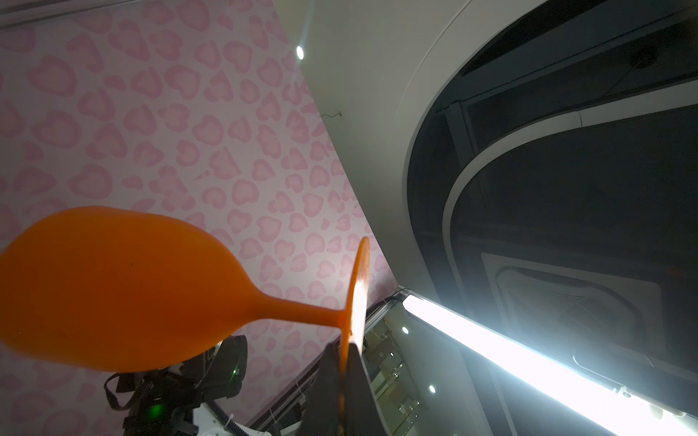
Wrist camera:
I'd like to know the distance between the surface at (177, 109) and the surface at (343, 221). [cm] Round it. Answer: 54 cm.
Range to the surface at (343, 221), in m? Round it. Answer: 0.83 m.
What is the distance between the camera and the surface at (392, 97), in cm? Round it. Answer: 193 cm.
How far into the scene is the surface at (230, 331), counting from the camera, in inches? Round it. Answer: 5 in.
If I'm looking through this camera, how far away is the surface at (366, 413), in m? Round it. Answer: 0.06 m.
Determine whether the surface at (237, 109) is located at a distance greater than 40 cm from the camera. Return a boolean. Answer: True
